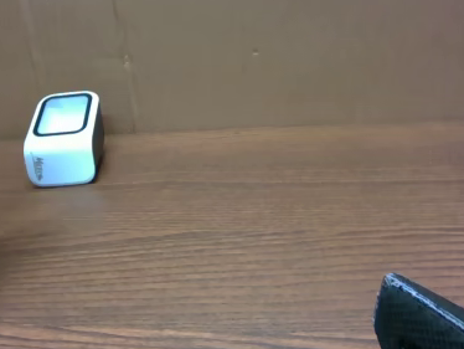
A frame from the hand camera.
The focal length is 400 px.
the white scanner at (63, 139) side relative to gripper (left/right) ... left
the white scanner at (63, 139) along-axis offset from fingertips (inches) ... 15.5
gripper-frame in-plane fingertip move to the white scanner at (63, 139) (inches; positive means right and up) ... (-5.8, -5.2)
